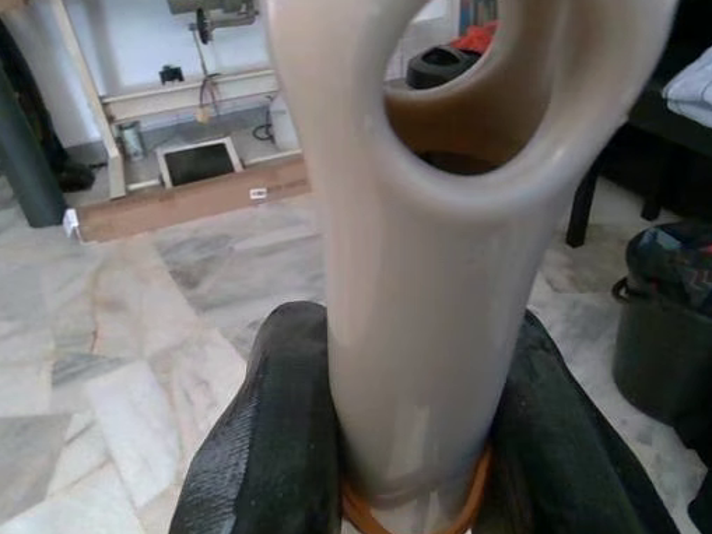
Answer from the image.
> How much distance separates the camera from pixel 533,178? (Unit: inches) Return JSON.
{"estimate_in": 3}
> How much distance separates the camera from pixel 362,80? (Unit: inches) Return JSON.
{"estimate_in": 3}
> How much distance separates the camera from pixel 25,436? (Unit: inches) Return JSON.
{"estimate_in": 42}
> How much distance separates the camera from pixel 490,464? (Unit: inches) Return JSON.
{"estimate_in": 3}
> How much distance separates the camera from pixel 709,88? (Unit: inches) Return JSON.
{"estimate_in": 38}
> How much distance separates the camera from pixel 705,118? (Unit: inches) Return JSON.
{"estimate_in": 39}
